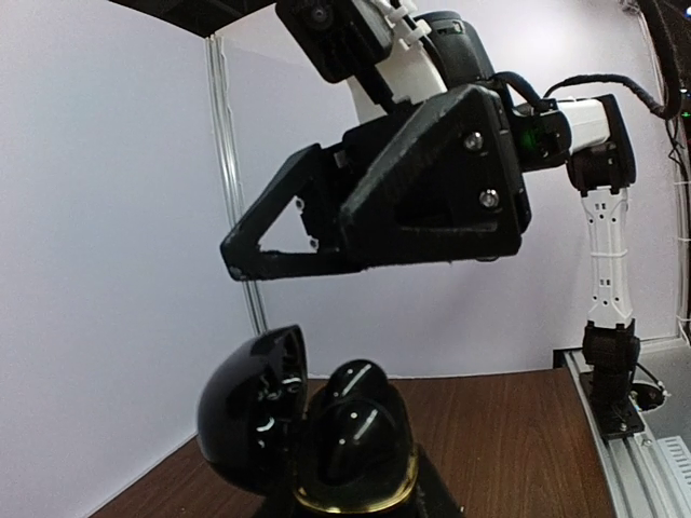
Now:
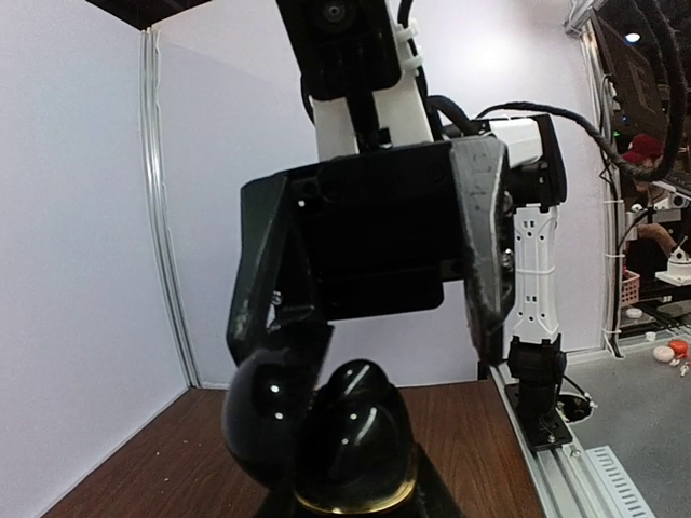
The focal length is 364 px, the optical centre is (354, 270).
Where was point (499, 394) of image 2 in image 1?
[573, 382]
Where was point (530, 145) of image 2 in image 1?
[597, 126]
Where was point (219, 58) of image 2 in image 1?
[285, 59]
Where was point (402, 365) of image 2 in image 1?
[476, 353]
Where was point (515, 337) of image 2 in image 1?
[590, 322]
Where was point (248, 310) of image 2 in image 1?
moved
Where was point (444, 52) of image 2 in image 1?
[505, 39]
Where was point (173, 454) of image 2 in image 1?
hidden
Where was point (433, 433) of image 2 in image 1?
[507, 420]
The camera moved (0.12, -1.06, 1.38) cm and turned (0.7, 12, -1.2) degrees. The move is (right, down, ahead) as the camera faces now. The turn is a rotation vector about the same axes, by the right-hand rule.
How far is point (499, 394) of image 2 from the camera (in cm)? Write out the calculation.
Match in image 1: (573, 382)
Lens distortion: too large to triangulate
Depth by eye ≈ 61.7 cm
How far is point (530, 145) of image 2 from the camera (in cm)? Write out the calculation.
Match in image 1: (597, 126)
Lens distortion: too large to triangulate
Depth by eye ≈ 37.7 cm
